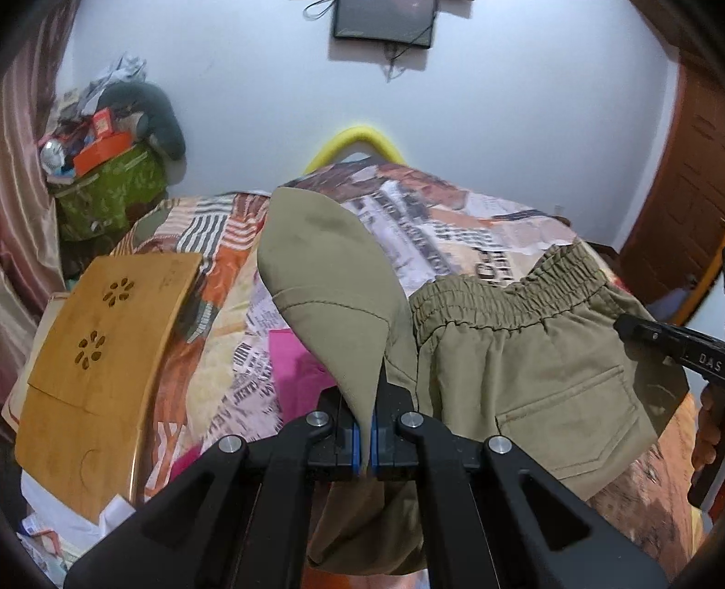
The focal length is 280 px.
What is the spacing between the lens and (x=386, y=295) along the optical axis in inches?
4.85

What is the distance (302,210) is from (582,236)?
7.468ft

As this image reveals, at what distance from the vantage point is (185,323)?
431mm

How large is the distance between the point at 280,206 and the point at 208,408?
213mm

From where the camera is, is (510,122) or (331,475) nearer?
(331,475)

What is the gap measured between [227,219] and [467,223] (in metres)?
0.57

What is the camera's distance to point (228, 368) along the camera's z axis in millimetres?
286

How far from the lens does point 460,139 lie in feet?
3.81

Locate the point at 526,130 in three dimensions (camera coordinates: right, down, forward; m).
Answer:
(0.852, -0.852, 1.102)

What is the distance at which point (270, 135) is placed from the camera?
109.4 centimetres

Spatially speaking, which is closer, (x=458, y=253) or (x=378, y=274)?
(x=378, y=274)

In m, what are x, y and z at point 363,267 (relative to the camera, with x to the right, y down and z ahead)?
(0.000, -0.012, 0.125)

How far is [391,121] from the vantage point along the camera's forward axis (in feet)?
3.61

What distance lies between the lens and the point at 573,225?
5.049 ft

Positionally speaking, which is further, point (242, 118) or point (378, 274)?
point (242, 118)

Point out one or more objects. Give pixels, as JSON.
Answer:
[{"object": "pants", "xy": [539, 364]}]

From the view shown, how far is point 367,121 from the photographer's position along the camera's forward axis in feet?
3.58

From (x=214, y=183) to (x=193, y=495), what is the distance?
1.49 metres
